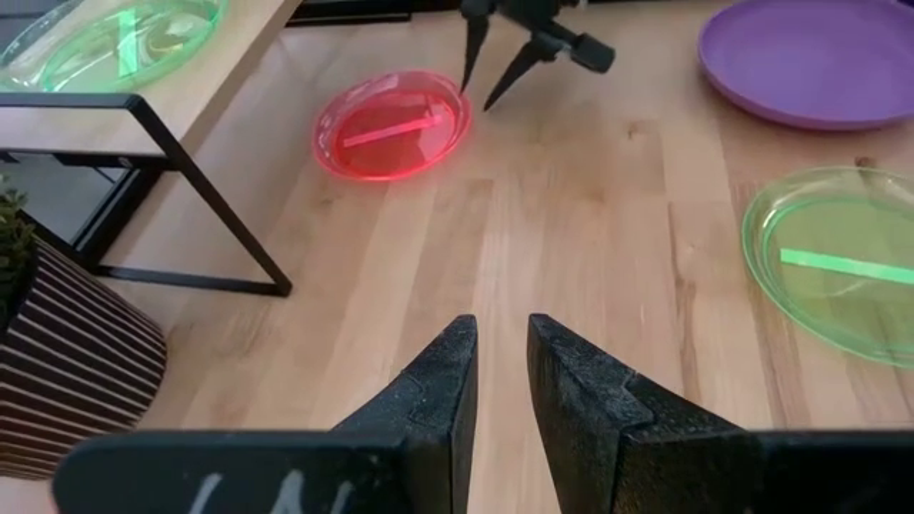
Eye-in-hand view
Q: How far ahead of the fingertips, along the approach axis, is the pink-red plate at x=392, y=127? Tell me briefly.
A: Approx. 38.1 cm.
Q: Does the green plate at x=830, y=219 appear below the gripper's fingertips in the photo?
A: No.
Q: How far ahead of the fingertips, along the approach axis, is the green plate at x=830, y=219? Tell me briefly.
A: Approx. 22.6 cm.
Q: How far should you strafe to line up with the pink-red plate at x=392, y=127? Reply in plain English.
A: 8.0 cm left to line up with the pink-red plate at x=392, y=127.
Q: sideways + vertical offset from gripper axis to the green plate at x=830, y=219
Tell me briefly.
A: The gripper should go 25.7 cm right and 2.9 cm down.
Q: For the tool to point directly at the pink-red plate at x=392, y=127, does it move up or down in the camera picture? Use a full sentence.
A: It has to go up to point at the pink-red plate at x=392, y=127.
